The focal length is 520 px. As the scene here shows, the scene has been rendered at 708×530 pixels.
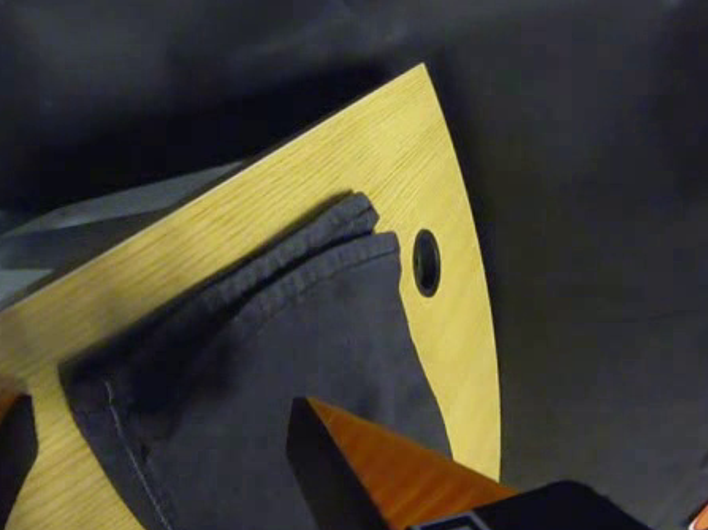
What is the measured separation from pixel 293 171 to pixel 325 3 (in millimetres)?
303

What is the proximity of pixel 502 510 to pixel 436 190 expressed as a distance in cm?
37.9

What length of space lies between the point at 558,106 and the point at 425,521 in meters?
0.461

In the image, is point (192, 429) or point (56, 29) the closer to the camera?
point (192, 429)

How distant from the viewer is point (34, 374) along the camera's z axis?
0.137m

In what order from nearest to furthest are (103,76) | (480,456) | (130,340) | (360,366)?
(130,340) < (360,366) < (103,76) < (480,456)

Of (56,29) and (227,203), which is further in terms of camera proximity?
(56,29)

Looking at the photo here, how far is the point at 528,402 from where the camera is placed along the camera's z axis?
64.9 centimetres

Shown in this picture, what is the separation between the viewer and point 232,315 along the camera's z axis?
201 mm

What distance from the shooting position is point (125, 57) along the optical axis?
0.498 metres

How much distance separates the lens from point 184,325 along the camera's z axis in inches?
7.33

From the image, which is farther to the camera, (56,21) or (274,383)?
(56,21)

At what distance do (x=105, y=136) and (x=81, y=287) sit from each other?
1.972 ft

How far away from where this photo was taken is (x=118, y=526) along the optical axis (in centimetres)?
15.8

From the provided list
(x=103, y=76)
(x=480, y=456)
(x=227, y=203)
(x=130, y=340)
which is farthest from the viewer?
(x=480, y=456)

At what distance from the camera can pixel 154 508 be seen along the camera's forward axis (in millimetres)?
165

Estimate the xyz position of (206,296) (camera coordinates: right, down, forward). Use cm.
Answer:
(-5.8, 1.5, 19.7)

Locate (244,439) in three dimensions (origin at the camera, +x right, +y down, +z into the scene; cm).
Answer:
(-4.1, 8.7, 20.7)

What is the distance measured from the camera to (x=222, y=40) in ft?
1.609

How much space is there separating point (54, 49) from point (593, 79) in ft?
1.959

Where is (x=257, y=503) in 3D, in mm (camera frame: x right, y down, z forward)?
(-35, 131, 217)

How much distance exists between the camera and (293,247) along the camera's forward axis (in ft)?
0.798
